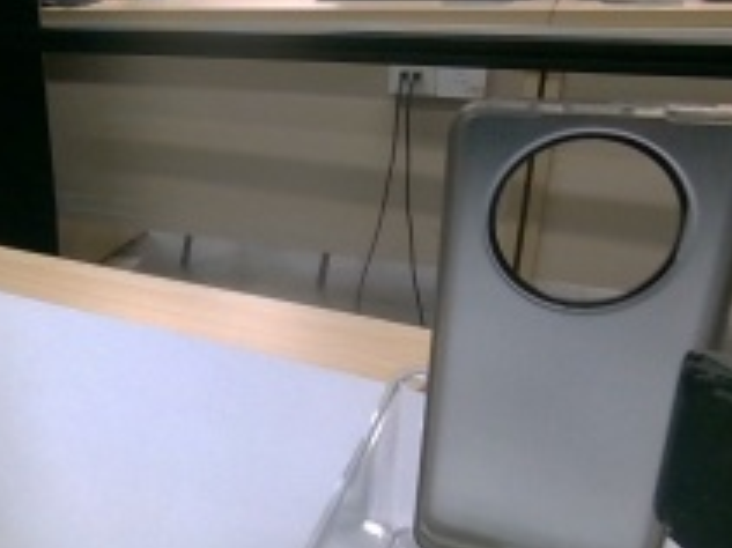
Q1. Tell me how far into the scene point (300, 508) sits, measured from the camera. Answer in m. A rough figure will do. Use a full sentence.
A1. Measured from the camera, point (300, 508) is 0.3 metres away.

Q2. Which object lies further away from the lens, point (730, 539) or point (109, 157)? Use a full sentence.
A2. Given point (730, 539) and point (109, 157), the farther one from the lens is point (109, 157).

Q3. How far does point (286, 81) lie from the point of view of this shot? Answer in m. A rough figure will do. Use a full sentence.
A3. Point (286, 81) sits 1.5 metres from the camera.

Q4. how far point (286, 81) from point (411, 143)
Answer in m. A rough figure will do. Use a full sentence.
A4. The estimated distance from point (411, 143) to point (286, 81) is 0.3 metres.

